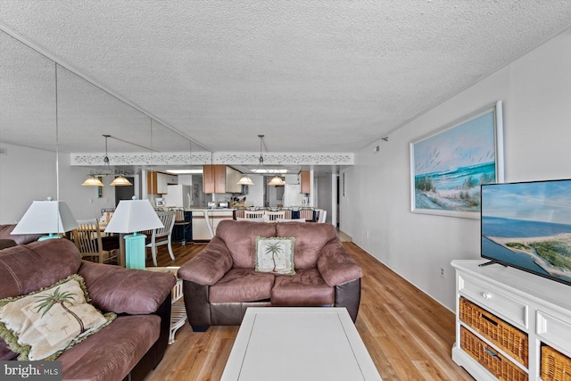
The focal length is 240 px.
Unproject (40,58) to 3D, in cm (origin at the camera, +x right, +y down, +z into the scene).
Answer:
(-193, -104, 191)

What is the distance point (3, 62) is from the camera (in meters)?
1.91

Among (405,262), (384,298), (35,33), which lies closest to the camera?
(35,33)

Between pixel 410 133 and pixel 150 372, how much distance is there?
12.7 feet

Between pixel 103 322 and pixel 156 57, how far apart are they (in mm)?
1893

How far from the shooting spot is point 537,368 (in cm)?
126

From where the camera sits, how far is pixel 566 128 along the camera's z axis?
1574 millimetres

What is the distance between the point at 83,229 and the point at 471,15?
3614 mm

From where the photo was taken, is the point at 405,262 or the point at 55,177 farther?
the point at 405,262

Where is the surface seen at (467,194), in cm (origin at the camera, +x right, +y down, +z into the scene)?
(179, 3, 238)

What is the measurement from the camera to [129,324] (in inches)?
59.6

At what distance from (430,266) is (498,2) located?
2.60m

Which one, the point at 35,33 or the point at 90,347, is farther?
the point at 35,33

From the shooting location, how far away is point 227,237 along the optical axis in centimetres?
286

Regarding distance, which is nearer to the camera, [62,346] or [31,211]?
[62,346]

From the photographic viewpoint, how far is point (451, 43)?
171 centimetres

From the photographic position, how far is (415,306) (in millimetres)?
2721

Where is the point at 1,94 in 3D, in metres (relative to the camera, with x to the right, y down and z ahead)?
(-2.44, -0.83, 2.09)

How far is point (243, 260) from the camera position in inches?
108

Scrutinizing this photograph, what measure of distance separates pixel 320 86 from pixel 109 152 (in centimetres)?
278

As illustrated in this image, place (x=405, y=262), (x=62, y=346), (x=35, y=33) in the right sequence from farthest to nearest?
(x=405, y=262), (x=35, y=33), (x=62, y=346)

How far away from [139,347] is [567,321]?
2.20 m

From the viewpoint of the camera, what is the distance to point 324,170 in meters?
8.07
